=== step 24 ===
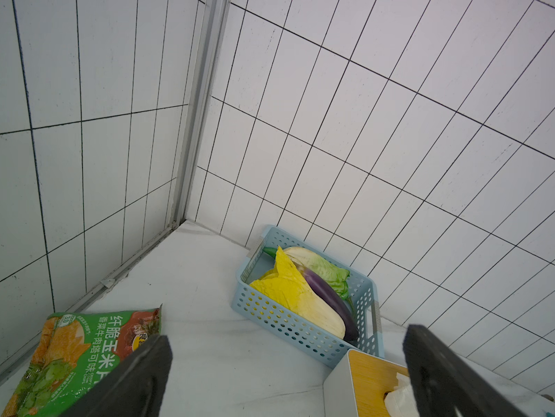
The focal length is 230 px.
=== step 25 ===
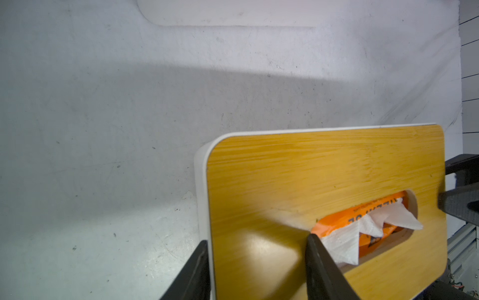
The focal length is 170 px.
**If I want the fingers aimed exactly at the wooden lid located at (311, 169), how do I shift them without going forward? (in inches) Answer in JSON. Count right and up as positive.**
{"right_in": 1.3, "up_in": 1.6}

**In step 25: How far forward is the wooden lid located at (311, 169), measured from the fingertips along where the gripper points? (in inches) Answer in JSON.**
{"value_in": 0.5}

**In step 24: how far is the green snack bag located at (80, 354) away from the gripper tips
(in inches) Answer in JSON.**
{"value_in": 13.2}

